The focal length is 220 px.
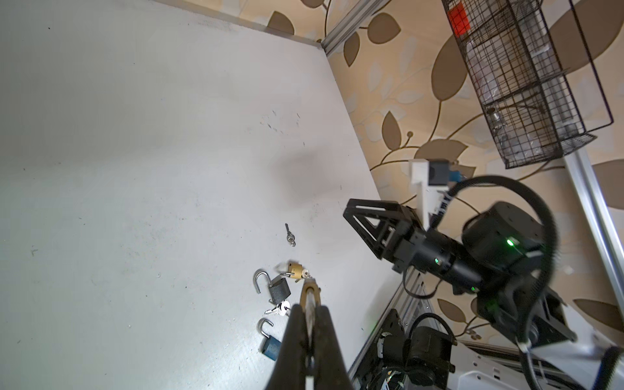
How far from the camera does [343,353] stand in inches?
16.97

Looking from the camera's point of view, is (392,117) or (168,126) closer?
(168,126)

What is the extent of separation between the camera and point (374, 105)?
0.688 metres

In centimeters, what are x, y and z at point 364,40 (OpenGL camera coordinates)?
(16.1, 43.8, -65.7)

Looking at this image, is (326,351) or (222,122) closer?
(326,351)

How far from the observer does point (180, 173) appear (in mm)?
315

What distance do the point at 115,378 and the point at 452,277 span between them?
402 millimetres

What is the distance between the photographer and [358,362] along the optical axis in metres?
0.450

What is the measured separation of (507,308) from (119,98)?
21.60 inches

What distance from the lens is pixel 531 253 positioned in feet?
0.784

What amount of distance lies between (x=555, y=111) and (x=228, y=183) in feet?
2.095

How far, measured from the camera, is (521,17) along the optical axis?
424 millimetres

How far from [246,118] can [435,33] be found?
0.516 metres

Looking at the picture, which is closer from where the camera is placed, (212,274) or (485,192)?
(212,274)

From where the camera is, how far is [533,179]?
0.500 metres

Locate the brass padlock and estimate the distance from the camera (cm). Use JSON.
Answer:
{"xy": [296, 271], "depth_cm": 39.4}

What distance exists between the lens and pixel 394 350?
1.502 ft

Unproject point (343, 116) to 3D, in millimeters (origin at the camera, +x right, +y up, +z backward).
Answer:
(96, 219, -651)
